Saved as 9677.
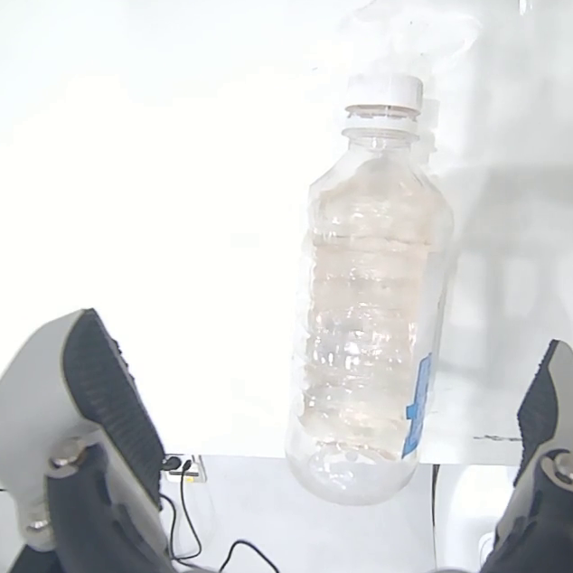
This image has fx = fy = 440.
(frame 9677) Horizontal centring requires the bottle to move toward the left.
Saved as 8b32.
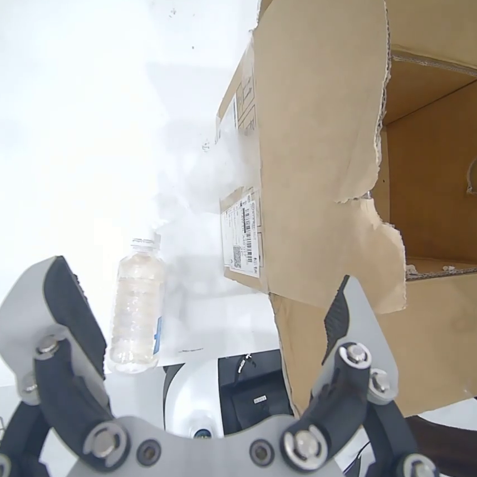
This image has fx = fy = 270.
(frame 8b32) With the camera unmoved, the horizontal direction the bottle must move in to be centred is right.
